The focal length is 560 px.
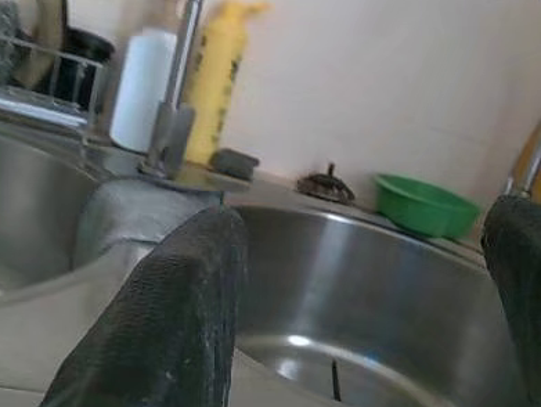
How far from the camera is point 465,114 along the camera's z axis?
729 mm

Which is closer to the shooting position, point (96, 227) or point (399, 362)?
point (96, 227)

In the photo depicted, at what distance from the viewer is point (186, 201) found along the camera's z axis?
0.512 metres

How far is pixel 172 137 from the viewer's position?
53.2cm

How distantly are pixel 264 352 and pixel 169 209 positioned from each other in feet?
0.693

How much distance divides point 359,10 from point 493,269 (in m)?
0.619

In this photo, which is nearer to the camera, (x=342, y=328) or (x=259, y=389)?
(x=259, y=389)

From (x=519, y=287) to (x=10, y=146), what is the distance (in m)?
0.555

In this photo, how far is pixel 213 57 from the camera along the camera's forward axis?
613mm

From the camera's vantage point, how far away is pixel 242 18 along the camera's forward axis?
0.620 meters

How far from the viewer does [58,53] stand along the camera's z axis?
56.3cm

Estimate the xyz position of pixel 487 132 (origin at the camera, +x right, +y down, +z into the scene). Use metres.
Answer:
(0.297, -0.098, 0.740)

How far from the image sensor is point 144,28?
601mm

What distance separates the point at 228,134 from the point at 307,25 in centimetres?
16.0

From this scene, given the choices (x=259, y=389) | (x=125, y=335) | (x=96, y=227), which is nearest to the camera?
(x=125, y=335)

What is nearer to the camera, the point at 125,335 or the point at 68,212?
the point at 125,335

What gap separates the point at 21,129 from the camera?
57.4 centimetres

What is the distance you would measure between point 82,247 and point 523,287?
17.76 inches

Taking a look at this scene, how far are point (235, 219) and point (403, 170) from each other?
0.660 meters

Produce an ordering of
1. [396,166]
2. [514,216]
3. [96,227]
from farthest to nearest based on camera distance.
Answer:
[396,166] → [96,227] → [514,216]

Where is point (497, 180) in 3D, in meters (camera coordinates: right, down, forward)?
(0.318, -0.033, 0.760)

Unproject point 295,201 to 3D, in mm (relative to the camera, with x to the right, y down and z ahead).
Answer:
(29, -3, 630)

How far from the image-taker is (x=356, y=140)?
710 millimetres
